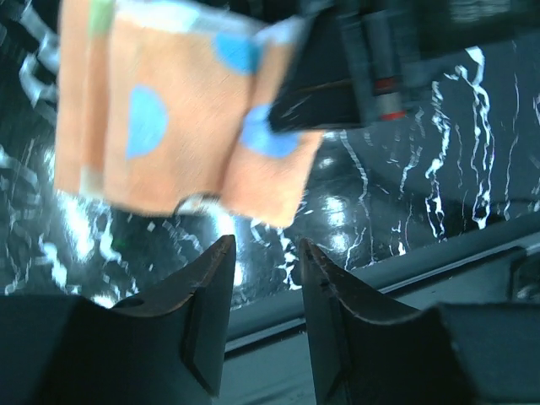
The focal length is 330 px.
(1) Which way should the end effector shift to line up with the towel at (x=182, y=75), left or right?
Solution: left
(2) Project the fingertip-to-towel at (x=182, y=75) vector onto the approach axis: how long is it? [mm] Just the number.
Solution: 106
